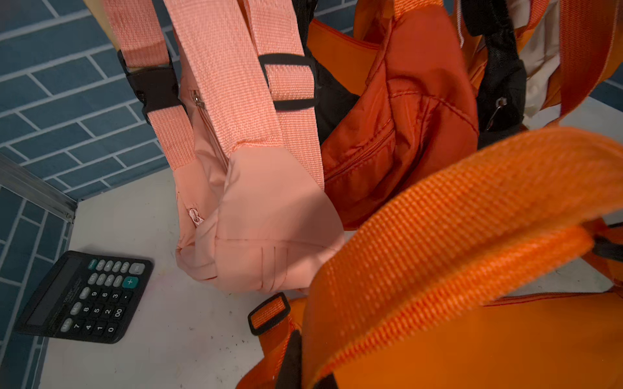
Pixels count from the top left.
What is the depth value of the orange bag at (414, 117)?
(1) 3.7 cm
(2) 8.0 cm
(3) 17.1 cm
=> 3
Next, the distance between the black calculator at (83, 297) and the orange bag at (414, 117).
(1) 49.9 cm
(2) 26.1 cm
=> 1
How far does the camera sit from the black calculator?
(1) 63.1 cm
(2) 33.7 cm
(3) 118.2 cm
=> 2
